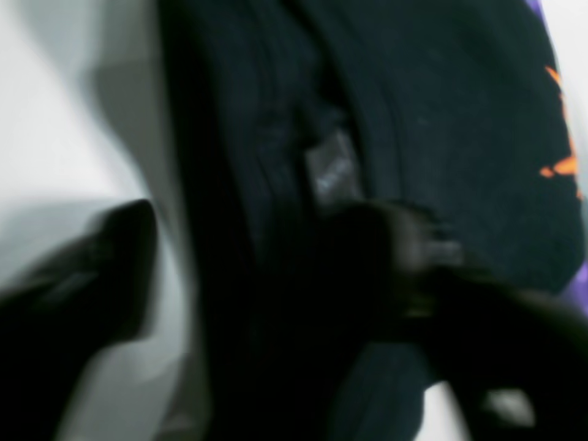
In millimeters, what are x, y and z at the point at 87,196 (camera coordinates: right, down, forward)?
(-66, -8, 101)

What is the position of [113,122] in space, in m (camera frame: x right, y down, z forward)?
(-0.061, -0.033, 0.106)

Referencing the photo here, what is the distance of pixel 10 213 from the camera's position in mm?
91

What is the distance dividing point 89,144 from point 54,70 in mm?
25

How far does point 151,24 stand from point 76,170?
57mm

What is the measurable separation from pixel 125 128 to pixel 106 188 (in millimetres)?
21

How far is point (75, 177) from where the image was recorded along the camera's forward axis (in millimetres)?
100

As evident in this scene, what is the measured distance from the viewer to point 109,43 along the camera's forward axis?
106mm

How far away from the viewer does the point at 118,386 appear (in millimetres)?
91

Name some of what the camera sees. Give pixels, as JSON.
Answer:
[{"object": "small grey neck label", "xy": [331, 165]}]

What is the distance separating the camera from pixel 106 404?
0.09 metres

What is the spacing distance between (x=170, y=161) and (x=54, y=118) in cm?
3.8

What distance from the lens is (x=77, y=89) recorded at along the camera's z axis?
101 millimetres

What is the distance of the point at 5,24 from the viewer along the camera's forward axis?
92mm

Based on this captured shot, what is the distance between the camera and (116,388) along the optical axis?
0.297ft
